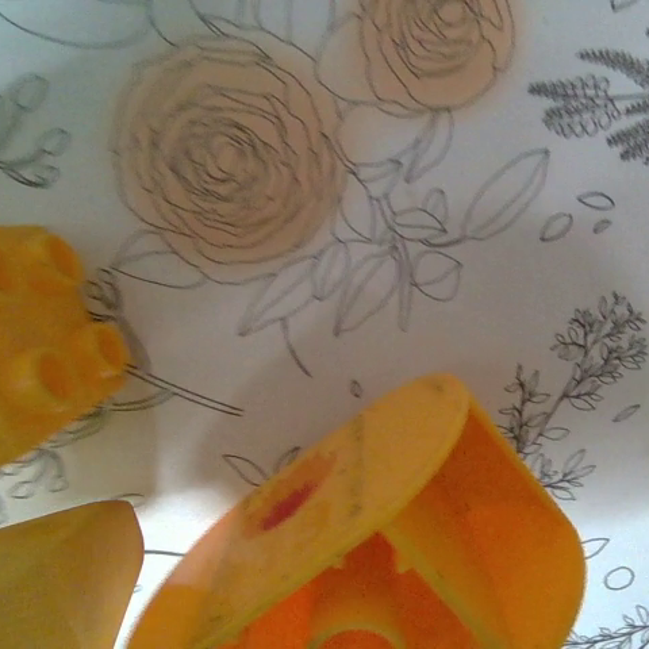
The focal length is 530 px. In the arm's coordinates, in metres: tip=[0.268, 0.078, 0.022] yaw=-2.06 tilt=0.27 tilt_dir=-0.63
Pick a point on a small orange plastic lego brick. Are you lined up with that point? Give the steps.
Small orange plastic lego brick: at (39, 364)
Going straight down, the gripper lands at: (404, 525)
Gap right in the picture ≈ -0.050 m
Gap up in the picture ≈ 0.035 m
Picture right, in the arm's axes = (cos(yaw), sin(yaw)) = (cos(-2.06), sin(-2.06)) = (-0.470, -0.883)
Picture up, in the arm's axes = (-sin(yaw), cos(yaw)) = (0.883, -0.470)
Move = gap right × picture right + gap up × picture up = -0.050 × (-0.470, -0.883) + 0.035 × (0.883, -0.470) = (0.054, 0.028) m
Goal = tip + move = (0.268, 0.078) + (0.054, 0.028) = (0.322, 0.106) m
Length of the move = √(0.054² + 0.028²) = 0.061 m
Lined up (within 0.02 m)? 0.061 ≥ 0.02, so no
